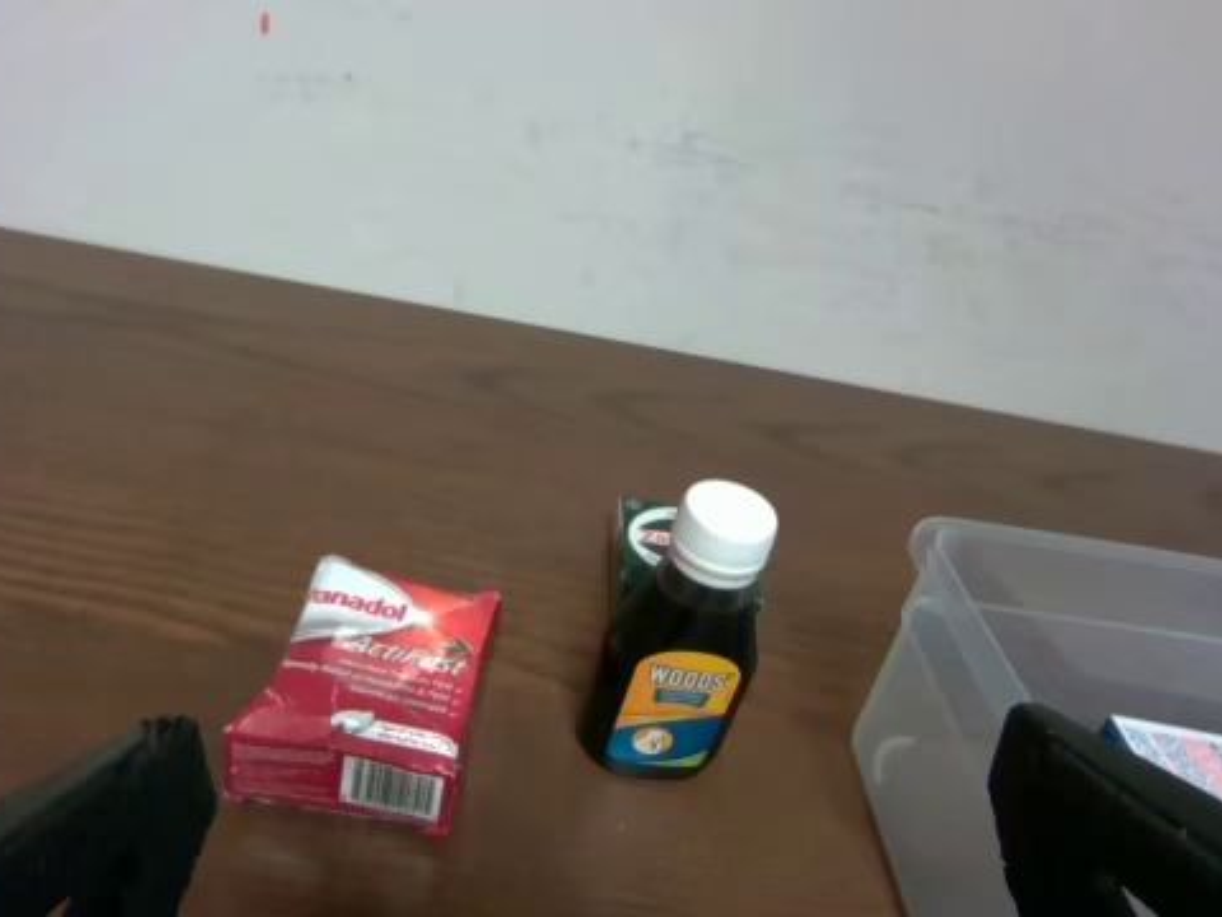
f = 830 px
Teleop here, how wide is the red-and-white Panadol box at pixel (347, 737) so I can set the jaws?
Something like 6.1 centimetres.

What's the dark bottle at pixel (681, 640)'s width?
4.7 centimetres, roughly.

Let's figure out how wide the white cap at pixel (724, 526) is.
I'd estimate 2.9 centimetres.

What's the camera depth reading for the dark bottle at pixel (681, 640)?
The depth is 25.9 centimetres.

